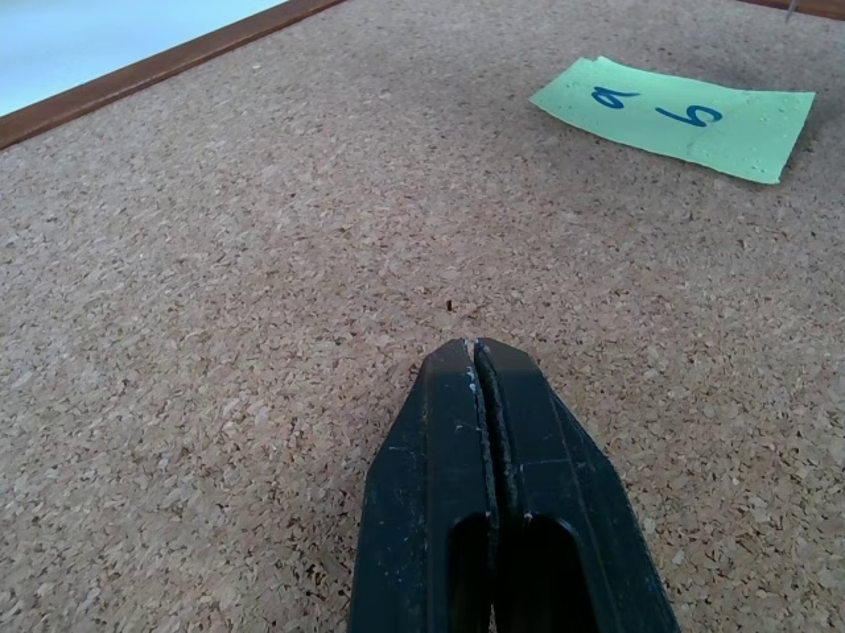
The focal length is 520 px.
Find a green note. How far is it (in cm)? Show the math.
Location: (741, 132)
Endpoints: (533, 94), (795, 139)
Size in pixels = √((795 − 533)² + (139 − 94)²) = 266 px
Actual size ≈ 8.4 cm
Distance = focal length × actual size ÷ size in pixels = 520 × 8.4 ÷ 266 = 16.4 cm
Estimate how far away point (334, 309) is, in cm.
12.3
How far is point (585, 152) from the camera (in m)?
0.161
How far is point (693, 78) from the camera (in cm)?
19.0
